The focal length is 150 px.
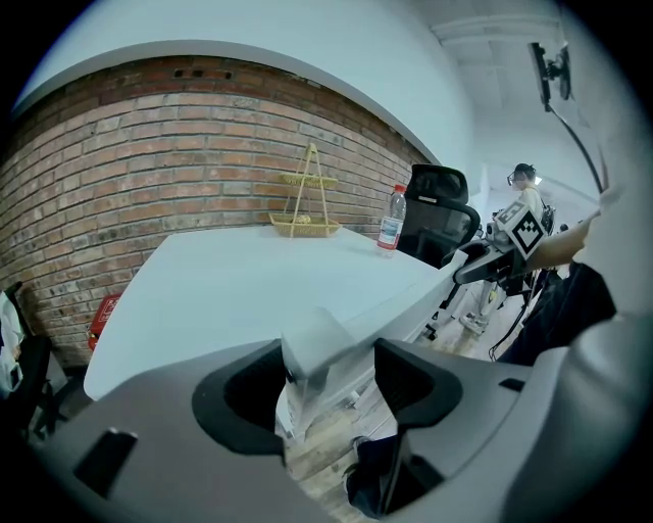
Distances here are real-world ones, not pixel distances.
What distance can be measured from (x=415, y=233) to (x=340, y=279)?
0.68m

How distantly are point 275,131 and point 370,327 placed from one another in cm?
75.1

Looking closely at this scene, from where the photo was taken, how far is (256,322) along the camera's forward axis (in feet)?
0.62

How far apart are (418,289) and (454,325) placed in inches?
70.36

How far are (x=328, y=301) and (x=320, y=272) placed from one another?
10.0cm

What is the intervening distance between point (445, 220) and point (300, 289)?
0.76 metres

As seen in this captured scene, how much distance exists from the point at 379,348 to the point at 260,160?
27.96 inches

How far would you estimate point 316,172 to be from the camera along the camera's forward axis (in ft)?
2.24

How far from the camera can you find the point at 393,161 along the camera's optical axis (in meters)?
0.94

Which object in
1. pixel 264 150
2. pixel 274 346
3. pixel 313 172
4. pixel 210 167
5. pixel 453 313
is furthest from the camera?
pixel 453 313

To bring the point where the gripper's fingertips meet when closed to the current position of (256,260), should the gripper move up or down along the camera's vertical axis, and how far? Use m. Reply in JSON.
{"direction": "up", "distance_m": 0.061}

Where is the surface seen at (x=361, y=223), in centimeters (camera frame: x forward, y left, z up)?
(100.4, -21.7, 27.4)

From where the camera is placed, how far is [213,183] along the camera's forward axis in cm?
46.3

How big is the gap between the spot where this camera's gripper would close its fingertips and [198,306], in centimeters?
22.0

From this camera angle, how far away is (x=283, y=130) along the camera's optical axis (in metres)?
0.51

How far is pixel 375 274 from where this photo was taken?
37.1cm

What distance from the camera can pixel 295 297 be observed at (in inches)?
9.86

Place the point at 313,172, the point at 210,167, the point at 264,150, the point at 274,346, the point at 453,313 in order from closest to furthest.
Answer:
the point at 274,346 → the point at 210,167 → the point at 264,150 → the point at 313,172 → the point at 453,313

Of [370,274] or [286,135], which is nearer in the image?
[370,274]

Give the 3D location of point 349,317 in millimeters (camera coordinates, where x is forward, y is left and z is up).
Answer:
(227, -31, -81)

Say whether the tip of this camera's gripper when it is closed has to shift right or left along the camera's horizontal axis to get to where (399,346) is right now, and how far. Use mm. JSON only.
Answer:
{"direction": "right", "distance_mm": 31}

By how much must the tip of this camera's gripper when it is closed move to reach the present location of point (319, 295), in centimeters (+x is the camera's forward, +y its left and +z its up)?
(15.6, 2.4, -0.2)

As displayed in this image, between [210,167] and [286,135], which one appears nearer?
[210,167]

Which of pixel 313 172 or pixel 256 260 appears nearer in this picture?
pixel 256 260

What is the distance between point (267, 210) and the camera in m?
0.63

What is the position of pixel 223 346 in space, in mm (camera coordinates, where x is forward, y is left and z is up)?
(146, 122, -96)

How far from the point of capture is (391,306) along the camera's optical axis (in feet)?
0.35
